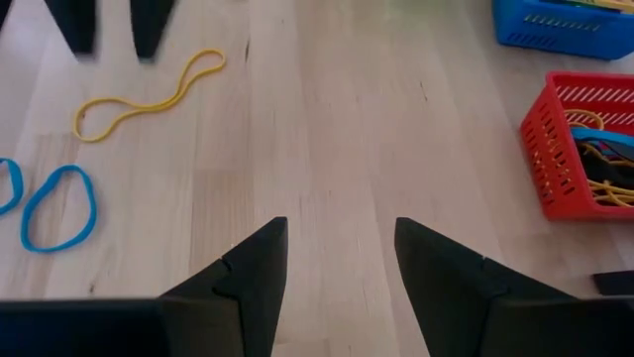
You point straight at the blue basket near <586, 31> after moving 0.244m right and 0.078m up.
Aligning the claw with the red basket near <599, 93> in the gripper's own frame takes 0.221m right and 0.027m up.
Depth-wise, along the approach, the blue basket near <586, 31> lies in front of the fingers by 0.234m.
Projected onto the approach axis, the distance from the fingertips to the red basket near <599, 93> comes to 0.172m.
